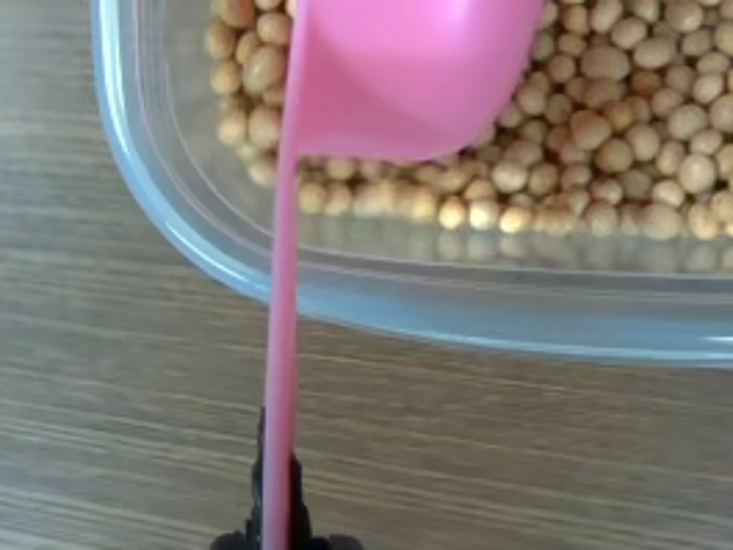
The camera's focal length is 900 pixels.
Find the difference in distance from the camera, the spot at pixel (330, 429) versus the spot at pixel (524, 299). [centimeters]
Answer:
8.3
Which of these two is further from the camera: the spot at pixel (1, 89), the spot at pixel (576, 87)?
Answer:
spot at pixel (1, 89)
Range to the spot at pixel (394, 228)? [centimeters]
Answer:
16.1
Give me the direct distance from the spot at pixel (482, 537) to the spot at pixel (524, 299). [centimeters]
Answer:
10.3
